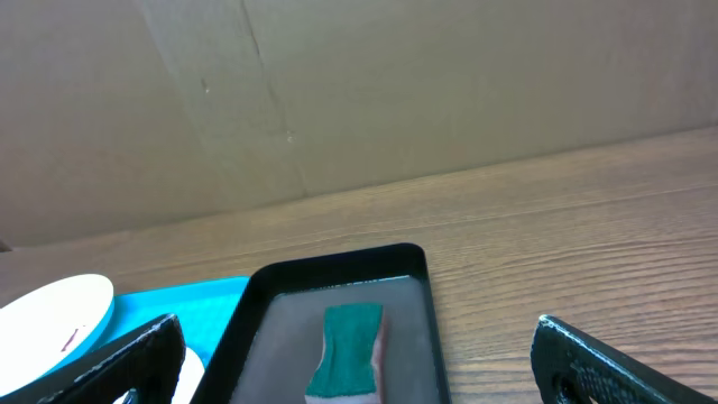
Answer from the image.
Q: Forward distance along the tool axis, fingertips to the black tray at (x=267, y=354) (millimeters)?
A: That'd be 177 millimeters.
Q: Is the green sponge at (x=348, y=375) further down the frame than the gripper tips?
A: Yes.
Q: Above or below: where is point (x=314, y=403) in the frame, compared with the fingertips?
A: Point (x=314, y=403) appears below the fingertips in the frame.
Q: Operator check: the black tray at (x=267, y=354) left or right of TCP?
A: It's left for the black tray at (x=267, y=354).
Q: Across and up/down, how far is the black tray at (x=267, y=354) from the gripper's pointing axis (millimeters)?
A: The gripper should go 84 millimeters to the left and 201 millimeters down.
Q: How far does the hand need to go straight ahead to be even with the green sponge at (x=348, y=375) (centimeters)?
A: The green sponge at (x=348, y=375) is 11.2 centimeters ahead.
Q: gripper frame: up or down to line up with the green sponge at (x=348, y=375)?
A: You'd move down.
